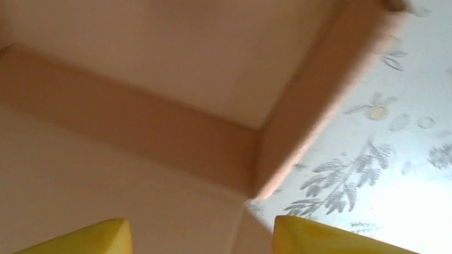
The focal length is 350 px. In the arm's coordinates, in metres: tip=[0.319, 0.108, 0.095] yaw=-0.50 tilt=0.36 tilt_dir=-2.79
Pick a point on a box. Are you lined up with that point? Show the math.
Box: at (153, 46)
Where the gripper would land: (246, 57)
Offset right in the picture ≈ -0.043 m
Offset up in the picture ≈ 0.000 m
Picture right, in the arm's axes = (cos(yaw), sin(yaw)) = (cos(-0.50), sin(-0.50)) = (0.878, -0.479)
Picture up, in the arm's axes = (-sin(yaw), cos(yaw)) = (0.479, 0.878)
Move = offset right · picture right + offset up · picture up = -0.043 · (0.878, -0.479) + 0.000 · (0.479, 0.878) = (-0.038, 0.021) m
Goal = tip + move = (0.319, 0.108) + (-0.038, 0.021) = (0.281, 0.129) m
Distance to move = √((-0.038)² + 0.021²) = 0.043 m
Lined up (within 0.02 m)? 0.043 ≥ 0.02, so no
